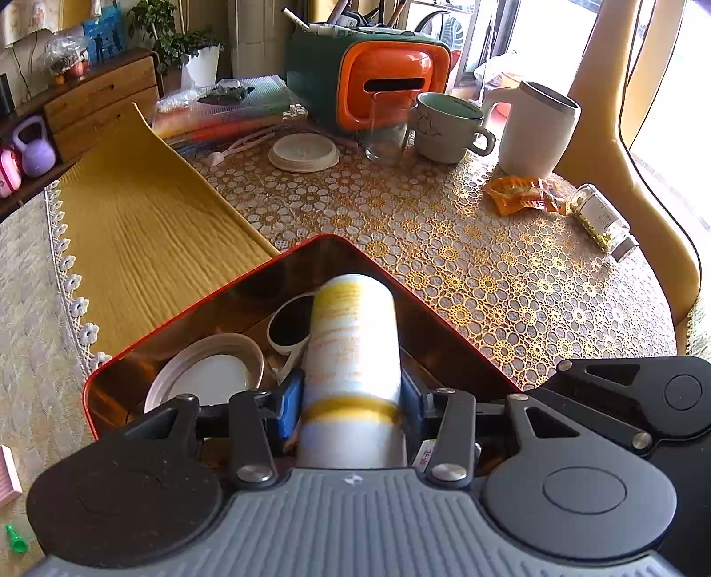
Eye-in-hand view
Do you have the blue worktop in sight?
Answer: no
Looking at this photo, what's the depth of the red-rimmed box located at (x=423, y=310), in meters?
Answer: 0.181 meters from the camera.
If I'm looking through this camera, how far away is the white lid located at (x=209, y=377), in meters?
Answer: 0.163 meters, roughly.
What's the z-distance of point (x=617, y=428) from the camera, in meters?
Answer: That's 0.086 meters.
